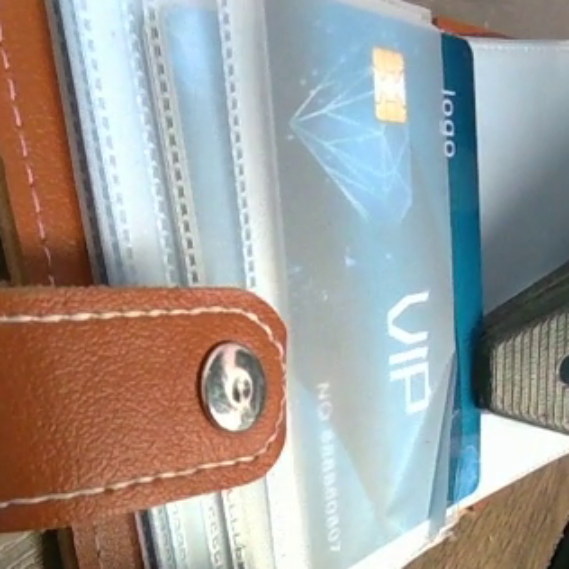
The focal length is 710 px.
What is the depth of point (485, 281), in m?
0.139
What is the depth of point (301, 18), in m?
0.097
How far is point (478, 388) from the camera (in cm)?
13.7
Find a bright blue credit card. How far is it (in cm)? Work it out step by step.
Pixel: (353, 74)
Endpoints: (350, 5), (380, 547)
Apparent size = √((380 - 350)² + (547 - 5)²) = 543 px
Real size ≈ 8.4 cm
Depth = focal length · real size / apparent size = 710 · 8.4 / 543 = 11.0 cm
